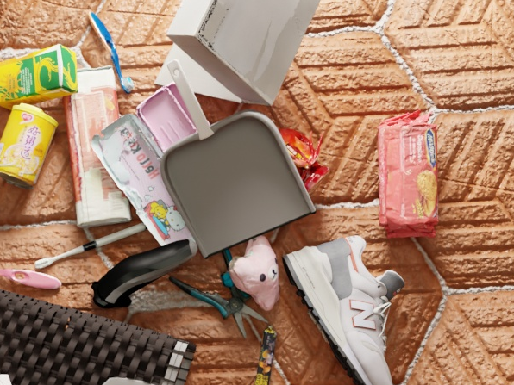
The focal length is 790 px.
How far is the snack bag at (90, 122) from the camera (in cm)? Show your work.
Opposite edges: (88, 68), (105, 225)
Real size ≈ 22.3 cm
Size in the image = √((105 - 88)² + (225 - 68)²) = 158 px
Depth = focal length × real size / size in the image = 790 × 22.3 / 158 = 111.5 cm
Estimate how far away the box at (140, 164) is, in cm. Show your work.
Opposite edges: (163, 85), (163, 245)
Real size ≈ 22.0 cm
Size in the image = 245 - 85 = 160 px
Depth = focal length × real size / size in the image = 790 × 22.0 / 160 = 108.6 cm
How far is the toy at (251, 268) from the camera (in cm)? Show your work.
Opposite edges: (263, 235), (263, 309)
Real size ≈ 10.1 cm
Size in the image = 309 - 235 = 74 px
Depth = focal length × real size / size in the image = 790 × 10.1 / 74 = 107.8 cm
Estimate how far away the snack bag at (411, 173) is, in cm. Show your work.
Opposite edges: (406, 113), (409, 236)
Real size ≈ 16.7 cm
Size in the image = √((409 - 406)² + (236 - 113)²) = 123 px
Depth = focal length × real size / size in the image = 790 × 16.7 / 123 = 107.3 cm
